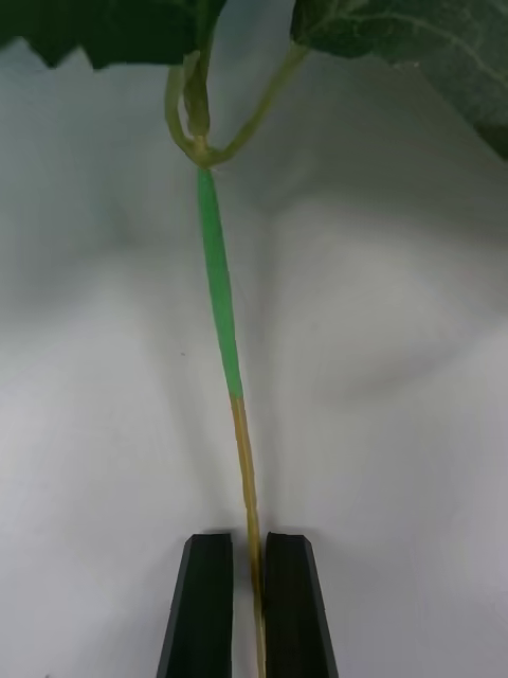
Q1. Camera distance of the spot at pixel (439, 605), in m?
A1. 0.108 m or so.

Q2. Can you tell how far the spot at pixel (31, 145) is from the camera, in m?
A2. 0.092 m, roughly.

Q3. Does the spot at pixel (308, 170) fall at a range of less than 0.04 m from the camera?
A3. No

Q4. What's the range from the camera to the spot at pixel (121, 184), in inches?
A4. About 3.7 in from the camera.

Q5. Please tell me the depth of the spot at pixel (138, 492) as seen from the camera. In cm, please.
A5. About 10.1 cm.

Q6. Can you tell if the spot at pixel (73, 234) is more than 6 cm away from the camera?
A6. Yes

